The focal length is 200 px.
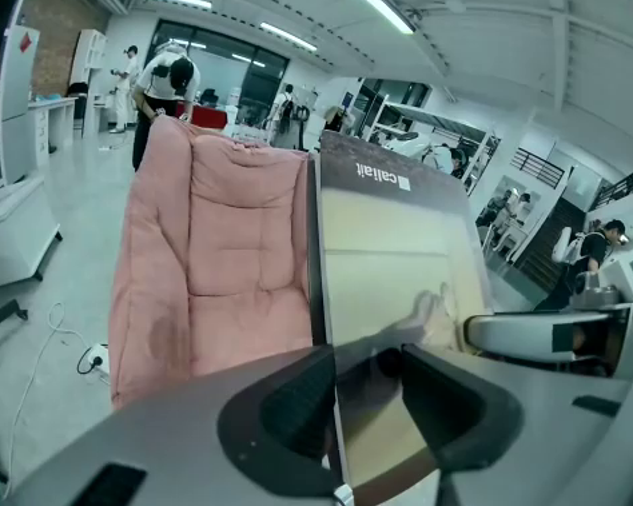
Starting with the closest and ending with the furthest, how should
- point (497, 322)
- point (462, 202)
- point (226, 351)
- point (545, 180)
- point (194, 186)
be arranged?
1. point (497, 322)
2. point (462, 202)
3. point (226, 351)
4. point (194, 186)
5. point (545, 180)

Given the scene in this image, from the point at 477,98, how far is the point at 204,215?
5641 millimetres

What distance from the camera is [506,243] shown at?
3.078 metres

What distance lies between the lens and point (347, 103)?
5.083m

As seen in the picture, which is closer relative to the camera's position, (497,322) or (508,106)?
(497,322)

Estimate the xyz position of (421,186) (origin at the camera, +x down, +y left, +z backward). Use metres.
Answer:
(-0.049, -0.074, -0.127)

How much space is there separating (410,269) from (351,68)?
5.856 meters

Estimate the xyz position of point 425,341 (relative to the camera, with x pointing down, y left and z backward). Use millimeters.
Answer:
(55, -64, -104)

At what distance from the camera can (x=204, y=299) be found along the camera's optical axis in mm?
559

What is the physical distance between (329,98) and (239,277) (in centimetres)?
620.9

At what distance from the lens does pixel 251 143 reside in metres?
0.627

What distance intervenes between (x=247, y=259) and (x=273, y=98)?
217.99 inches

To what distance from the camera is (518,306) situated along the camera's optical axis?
1.761m

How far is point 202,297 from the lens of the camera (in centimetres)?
56.3

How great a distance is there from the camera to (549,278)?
2149 mm

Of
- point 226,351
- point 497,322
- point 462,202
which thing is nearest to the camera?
point 497,322

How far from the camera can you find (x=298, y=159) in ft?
2.318

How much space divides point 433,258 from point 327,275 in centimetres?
7.2

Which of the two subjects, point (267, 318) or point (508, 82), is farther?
point (508, 82)

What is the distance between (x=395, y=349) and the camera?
0.100 m

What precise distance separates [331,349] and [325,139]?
122mm

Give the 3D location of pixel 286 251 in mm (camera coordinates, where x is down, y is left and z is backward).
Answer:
(-5, 106, -718)
